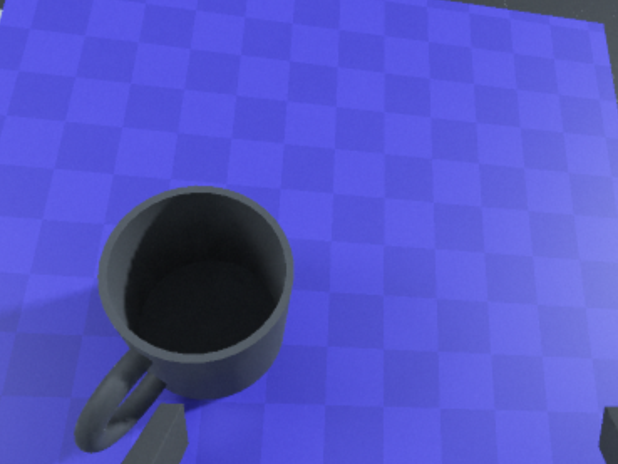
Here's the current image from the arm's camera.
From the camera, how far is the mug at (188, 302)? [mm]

312 mm

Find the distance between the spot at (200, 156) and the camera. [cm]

34.8 cm

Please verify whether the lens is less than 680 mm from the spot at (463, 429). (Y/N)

Y

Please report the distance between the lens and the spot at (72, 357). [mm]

302 mm

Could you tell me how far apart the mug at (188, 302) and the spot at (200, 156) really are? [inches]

3.2 in

